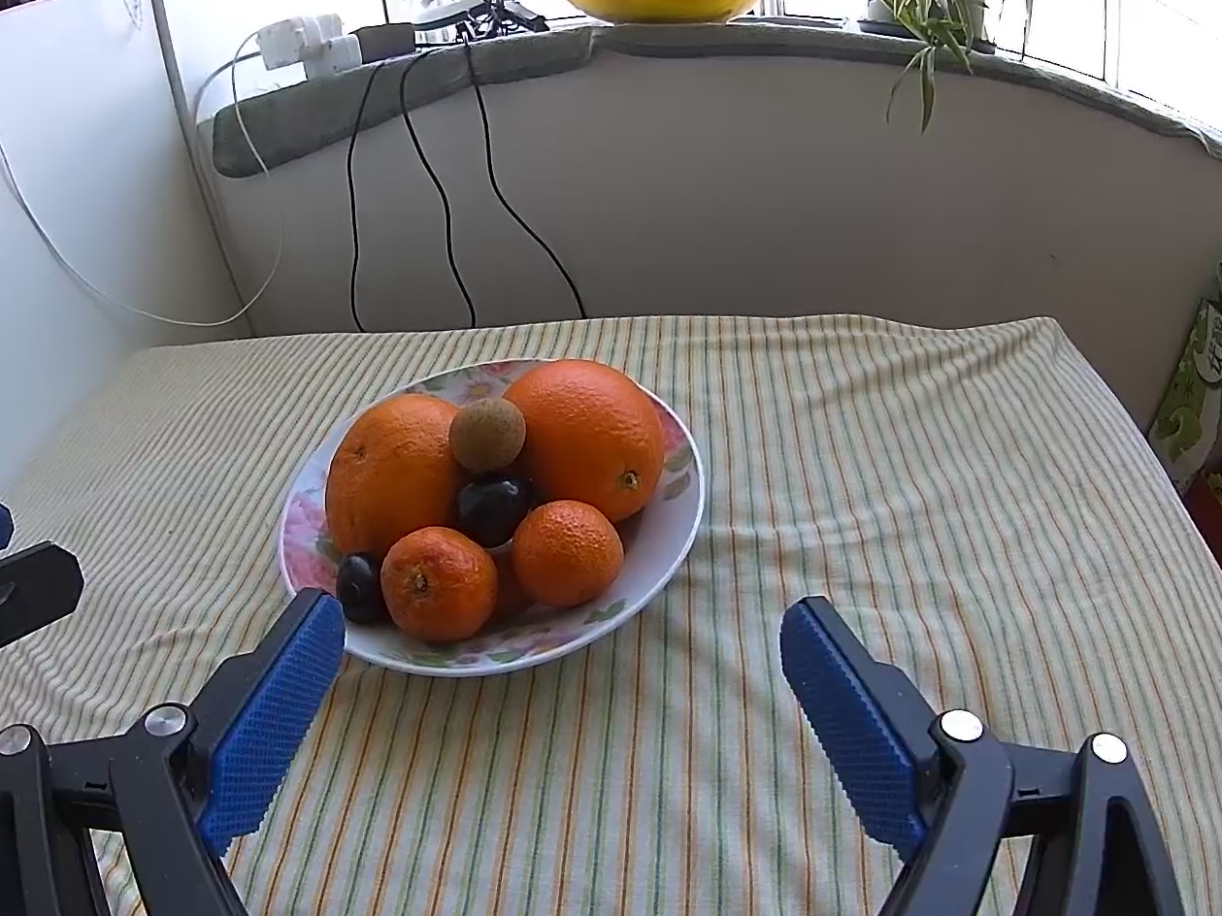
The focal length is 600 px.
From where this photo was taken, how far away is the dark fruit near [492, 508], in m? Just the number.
0.20
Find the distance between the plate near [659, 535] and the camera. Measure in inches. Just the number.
9
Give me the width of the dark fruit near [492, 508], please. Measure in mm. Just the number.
24
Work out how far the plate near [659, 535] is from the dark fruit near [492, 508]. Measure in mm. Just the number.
64
